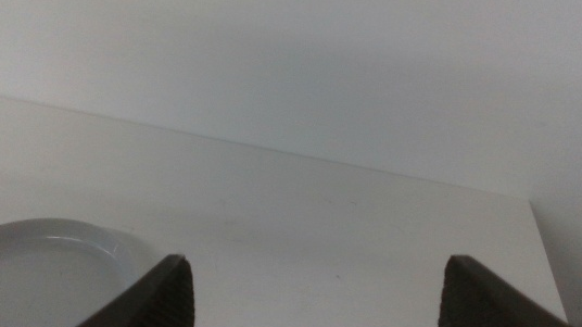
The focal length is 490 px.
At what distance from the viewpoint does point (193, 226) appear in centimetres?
53.9

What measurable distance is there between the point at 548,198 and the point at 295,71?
0.365 meters

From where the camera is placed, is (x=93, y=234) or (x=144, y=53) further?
(x=144, y=53)

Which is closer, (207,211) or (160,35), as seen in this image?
(207,211)

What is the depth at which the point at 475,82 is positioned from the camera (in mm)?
582

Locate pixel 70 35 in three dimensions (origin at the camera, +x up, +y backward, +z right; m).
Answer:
(0.171, -0.656, -0.295)

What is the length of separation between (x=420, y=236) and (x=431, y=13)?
252mm

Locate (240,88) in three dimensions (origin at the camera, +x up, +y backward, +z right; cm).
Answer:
(9.9, -64.6, -6.7)

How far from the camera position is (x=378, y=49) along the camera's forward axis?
1.918 feet

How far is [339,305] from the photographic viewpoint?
0.461 meters

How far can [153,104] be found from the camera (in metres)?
0.687

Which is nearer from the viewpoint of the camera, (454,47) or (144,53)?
(454,47)

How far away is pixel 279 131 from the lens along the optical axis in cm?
66.8

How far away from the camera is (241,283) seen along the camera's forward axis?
47.5 cm

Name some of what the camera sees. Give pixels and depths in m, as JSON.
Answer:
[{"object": "bowl", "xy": [36, 276], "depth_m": 0.458}]

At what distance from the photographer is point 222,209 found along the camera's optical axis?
1.870 feet

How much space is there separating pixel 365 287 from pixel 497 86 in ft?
0.942

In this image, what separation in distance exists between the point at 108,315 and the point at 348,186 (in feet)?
1.839
